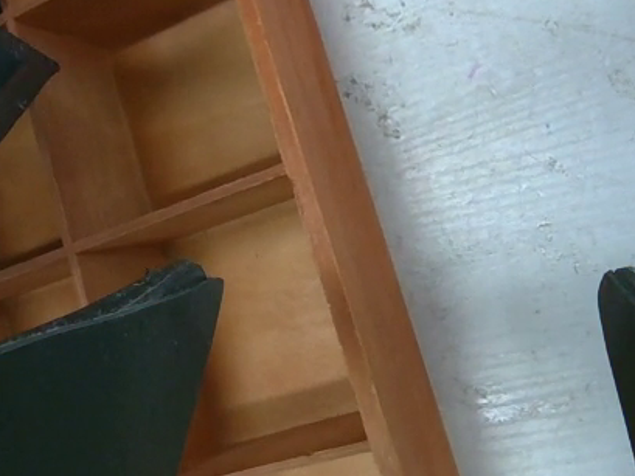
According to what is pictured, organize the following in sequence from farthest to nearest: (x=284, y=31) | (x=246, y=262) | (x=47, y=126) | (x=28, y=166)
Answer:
(x=28, y=166) > (x=246, y=262) > (x=47, y=126) > (x=284, y=31)

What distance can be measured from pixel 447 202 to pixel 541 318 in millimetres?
50

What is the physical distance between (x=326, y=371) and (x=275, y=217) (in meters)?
0.06

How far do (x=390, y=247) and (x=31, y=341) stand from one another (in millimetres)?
152

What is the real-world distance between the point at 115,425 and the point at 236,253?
0.500ft

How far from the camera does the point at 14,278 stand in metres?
0.24

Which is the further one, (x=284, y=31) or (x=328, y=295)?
(x=284, y=31)

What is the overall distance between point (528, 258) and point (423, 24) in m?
0.09

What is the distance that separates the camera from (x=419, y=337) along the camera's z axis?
235 mm

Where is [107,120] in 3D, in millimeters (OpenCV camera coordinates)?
(-78, -45, 265)

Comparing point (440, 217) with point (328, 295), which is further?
point (440, 217)

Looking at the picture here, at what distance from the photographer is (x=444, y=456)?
0.734 ft

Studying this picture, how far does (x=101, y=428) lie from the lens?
105mm

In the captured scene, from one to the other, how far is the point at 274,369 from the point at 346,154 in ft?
0.28

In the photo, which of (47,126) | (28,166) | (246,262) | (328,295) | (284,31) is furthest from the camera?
(28,166)

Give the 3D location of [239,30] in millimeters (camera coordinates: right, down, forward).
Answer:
(-28, -78, 255)

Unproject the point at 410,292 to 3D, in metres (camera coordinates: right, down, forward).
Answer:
(0.033, 0.019, 0.236)

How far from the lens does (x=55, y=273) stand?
0.26 meters

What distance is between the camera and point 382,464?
0.629 ft

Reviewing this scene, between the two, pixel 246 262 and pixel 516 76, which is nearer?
pixel 516 76

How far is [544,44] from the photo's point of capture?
21.3cm

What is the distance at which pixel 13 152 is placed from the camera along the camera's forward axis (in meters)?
0.30

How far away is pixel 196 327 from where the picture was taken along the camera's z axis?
14.4 centimetres
